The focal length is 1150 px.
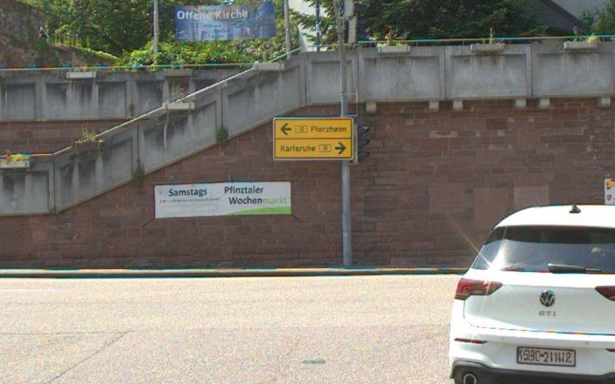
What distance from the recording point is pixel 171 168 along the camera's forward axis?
29840 mm

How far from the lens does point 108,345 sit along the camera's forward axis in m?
12.3

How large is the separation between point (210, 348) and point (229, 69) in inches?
841

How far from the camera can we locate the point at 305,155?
2892 centimetres

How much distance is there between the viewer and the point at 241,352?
11.4 metres

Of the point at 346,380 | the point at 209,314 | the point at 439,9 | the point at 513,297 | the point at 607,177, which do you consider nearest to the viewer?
the point at 513,297

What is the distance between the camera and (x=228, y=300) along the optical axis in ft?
57.2

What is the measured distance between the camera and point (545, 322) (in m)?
7.72

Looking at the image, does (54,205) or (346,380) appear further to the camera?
(54,205)

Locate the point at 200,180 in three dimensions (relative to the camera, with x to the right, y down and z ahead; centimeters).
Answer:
(-274, -28, 2982)

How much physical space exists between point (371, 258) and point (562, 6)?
63.1ft

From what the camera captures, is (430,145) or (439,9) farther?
(439,9)

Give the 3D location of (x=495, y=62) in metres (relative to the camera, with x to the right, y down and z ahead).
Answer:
(4.75, -3.12, 28.77)

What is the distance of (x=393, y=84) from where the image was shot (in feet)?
94.7

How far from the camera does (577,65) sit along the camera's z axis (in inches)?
1127

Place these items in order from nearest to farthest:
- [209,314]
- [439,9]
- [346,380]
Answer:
[346,380] < [209,314] < [439,9]

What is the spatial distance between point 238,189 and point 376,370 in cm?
1947

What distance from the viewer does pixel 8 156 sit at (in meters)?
29.8

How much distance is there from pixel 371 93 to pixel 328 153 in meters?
1.83

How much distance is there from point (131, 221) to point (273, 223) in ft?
12.0

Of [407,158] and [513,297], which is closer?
[513,297]

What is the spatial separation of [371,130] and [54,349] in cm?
1832

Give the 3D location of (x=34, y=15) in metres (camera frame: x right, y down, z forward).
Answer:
(-10.03, -6.17, 43.12)
